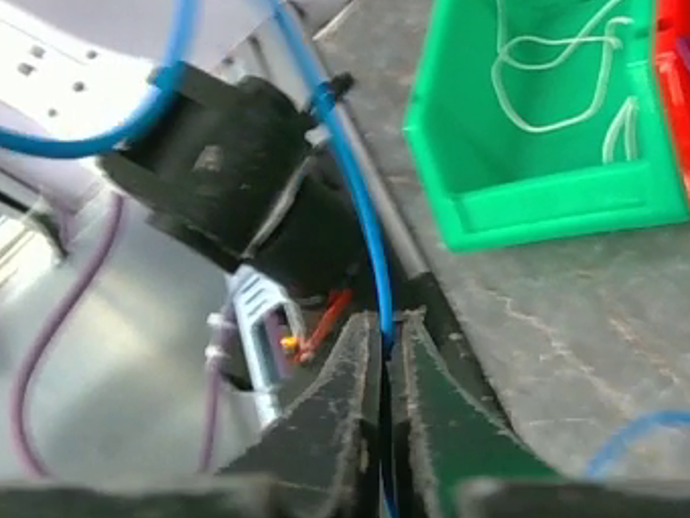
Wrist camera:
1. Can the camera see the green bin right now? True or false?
True
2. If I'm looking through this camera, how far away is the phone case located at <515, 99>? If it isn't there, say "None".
None
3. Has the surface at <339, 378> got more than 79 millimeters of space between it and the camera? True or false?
True
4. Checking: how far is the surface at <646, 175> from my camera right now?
313 millimeters from the camera.
